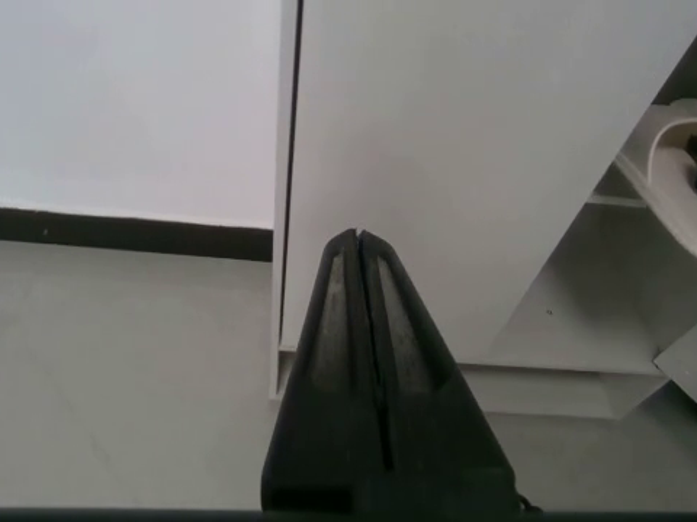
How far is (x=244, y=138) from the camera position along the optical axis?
0.703 m

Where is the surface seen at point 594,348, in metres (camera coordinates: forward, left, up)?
(0.672, -0.342, -0.123)

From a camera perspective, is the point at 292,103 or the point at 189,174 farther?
the point at 189,174

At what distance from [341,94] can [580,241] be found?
584 millimetres

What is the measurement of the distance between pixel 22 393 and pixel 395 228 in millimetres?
596

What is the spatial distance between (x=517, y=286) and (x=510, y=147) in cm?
17.9

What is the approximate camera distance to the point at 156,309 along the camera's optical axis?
760mm

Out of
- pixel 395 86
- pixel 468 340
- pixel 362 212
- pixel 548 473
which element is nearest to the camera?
pixel 395 86

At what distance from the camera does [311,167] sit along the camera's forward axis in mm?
392

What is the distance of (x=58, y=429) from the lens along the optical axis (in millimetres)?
621

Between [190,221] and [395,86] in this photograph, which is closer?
[395,86]

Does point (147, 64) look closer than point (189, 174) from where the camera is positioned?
Yes

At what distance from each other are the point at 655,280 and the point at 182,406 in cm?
71.6

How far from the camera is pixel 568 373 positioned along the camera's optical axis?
31.12 inches

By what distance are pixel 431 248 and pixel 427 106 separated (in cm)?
15.2

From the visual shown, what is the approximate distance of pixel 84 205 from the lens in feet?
2.528

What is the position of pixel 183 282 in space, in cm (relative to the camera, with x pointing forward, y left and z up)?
(79.8, 28.6, -3.6)

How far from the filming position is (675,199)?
432mm

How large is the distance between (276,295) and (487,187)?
238mm

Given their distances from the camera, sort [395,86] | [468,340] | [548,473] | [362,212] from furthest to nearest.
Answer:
1. [548,473]
2. [468,340]
3. [362,212]
4. [395,86]

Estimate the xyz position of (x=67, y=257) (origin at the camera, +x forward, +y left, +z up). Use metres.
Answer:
(0.793, 0.494, 0.007)

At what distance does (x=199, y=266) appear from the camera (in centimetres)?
81.9

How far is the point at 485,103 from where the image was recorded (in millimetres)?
362
